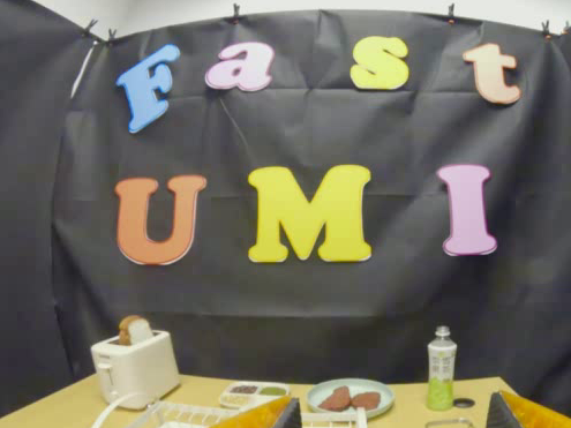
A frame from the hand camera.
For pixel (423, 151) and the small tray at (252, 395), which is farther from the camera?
Pixel (423, 151).
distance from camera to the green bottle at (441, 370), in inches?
25.6 inches.
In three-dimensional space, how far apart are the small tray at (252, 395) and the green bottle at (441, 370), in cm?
45.2 centimetres.
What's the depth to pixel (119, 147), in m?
1.200 metres.
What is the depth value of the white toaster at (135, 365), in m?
0.697 metres.
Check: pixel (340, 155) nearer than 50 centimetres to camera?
No.
